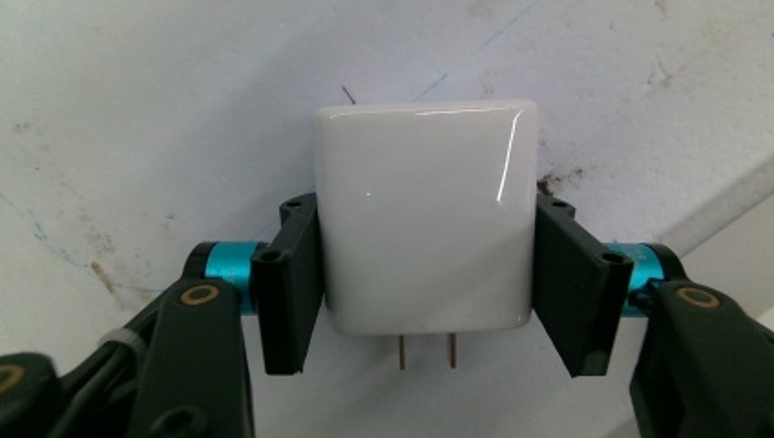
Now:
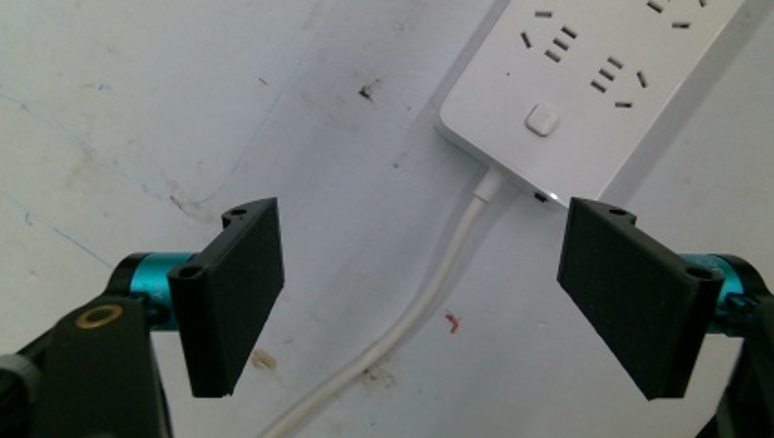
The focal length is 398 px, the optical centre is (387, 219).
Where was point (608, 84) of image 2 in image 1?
out of view
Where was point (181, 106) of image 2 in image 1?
[154, 83]
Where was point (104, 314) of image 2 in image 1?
on the gripper
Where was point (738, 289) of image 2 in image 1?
on the gripper
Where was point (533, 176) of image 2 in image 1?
out of view
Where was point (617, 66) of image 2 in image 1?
out of view
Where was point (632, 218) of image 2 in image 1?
on the gripper
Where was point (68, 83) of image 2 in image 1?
out of view
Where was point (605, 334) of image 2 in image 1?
on the gripper
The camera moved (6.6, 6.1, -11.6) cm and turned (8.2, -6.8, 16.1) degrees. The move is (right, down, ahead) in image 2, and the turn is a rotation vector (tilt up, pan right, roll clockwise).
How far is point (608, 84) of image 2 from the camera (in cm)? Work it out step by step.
Match in image 1: out of view, so can't triangulate
Depth: about 18.1 cm
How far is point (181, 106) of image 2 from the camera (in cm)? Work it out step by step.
Match in image 1: (154, 83)
Lens distortion: small
With the camera's turn undone = (154, 83) rotated by (-8.2, 6.8, -16.1) degrees = (200, 206)
Disparity in y = 206 - 106 = 100 px
Pixels from centre = 206 - 219 = -13 px
Depth = (focal length * move down - pixels from centre * move ahead) / disparity = (398 * 6.1 - (-13) * (-11.6)) / 100 = (2427.8 - 150.8) / 100 = 2277 / 100 = 22.8 cm
